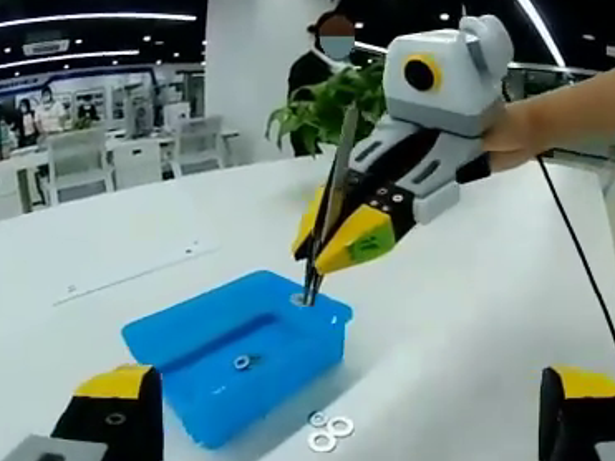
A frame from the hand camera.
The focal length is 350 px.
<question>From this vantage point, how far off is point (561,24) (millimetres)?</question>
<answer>3440 millimetres</answer>
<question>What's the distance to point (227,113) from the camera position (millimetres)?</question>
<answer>3503 millimetres</answer>
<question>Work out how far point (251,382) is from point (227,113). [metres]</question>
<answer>3.636 metres</answer>
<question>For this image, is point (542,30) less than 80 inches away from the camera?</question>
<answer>no</answer>
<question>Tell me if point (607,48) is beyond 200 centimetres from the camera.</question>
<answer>yes</answer>
